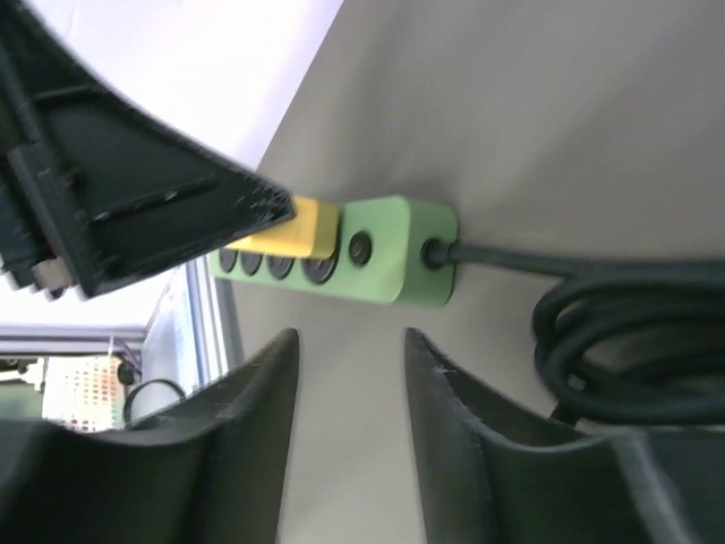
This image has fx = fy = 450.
Between pixel [261, 482] and pixel [341, 118], the one that lies farther from the camera is pixel [341, 118].
In this image, pixel [547, 326] is behind pixel [692, 272] by roughly three centimetres.
The photo places pixel [94, 124] at a depth of fourteen centimetres.
In camera coordinates, pixel [402, 56] has a depth of twenty-three centimetres.
The camera sees pixel [589, 177] at a depth of fifteen centimetres.
